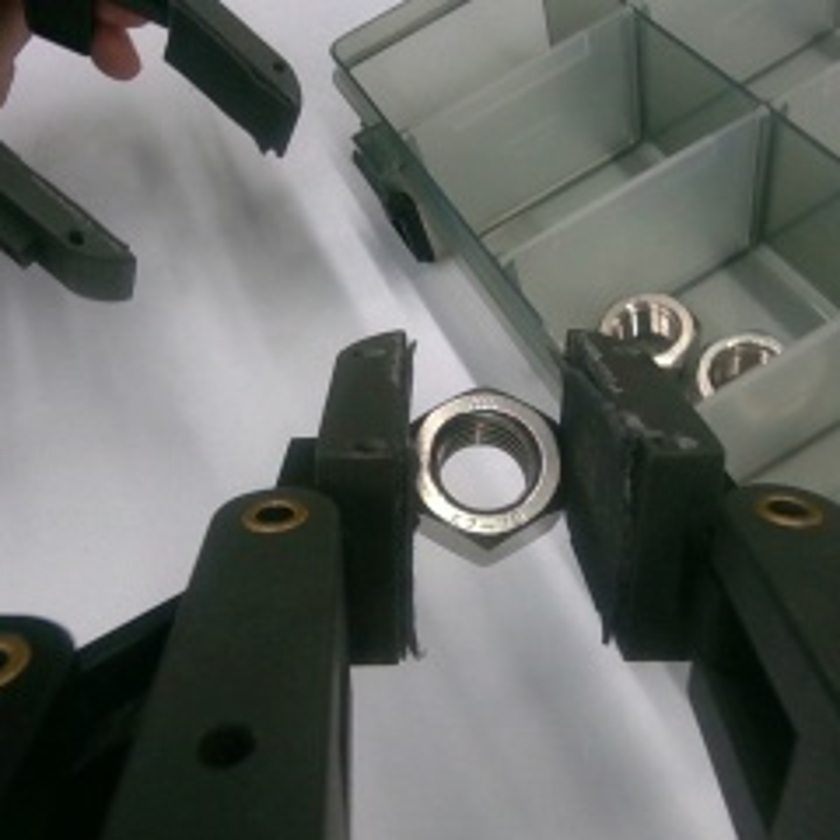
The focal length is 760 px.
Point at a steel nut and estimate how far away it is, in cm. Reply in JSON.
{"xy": [481, 418], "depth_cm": 9.5}
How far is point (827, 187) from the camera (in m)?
0.148
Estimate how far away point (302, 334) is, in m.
0.213
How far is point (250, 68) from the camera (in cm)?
18.3
